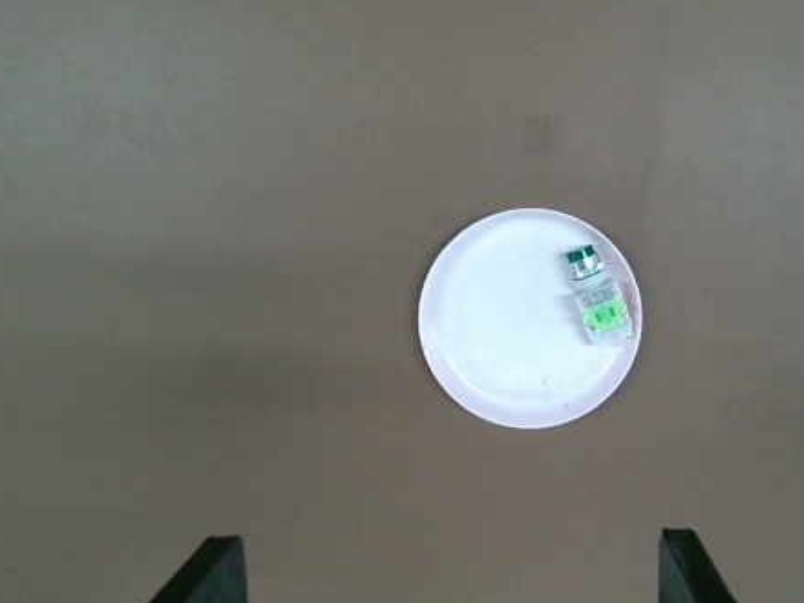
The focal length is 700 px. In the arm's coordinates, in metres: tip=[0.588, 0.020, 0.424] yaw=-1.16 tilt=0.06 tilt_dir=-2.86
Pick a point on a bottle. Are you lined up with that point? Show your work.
Bottle: pixel (602, 308)
Going straight down, the gripper lands at: (494, 282)
Offset right in the picture ≈ 0.087 m
Offset up in the picture ≈ -0.018 m
Picture right, in the arm's axes = (cos(yaw), sin(yaw)) = (cos(-1.16), sin(-1.16)) = (0.399, -0.917)
Picture up, in the arm's axes = (-sin(yaw), cos(yaw)) = (0.917, 0.399)
Move = offset right × picture right + offset up × picture up = 0.087 × (0.399, -0.917) + (-0.018) × (0.917, 0.399) = (0.018, -0.087) m
New position = tip + move = (0.588, 0.020) + (0.018, -0.087) = (0.606, -0.067) m
Distance to move = √(0.018² + (-0.087)²) = 0.089 m
Lined up (within 0.02 m)? 0.089 ≥ 0.02, so no
